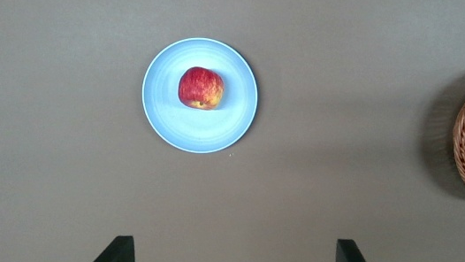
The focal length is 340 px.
1. Which one would be too big for the other's tight-fitting case, the apple or the blue plate at (190, 129)?
A) the apple
B) the blue plate
B) the blue plate
2. Which should you avoid if you want the larger object, the blue plate at (190, 129) or the apple?
A) the apple
B) the blue plate
A) the apple
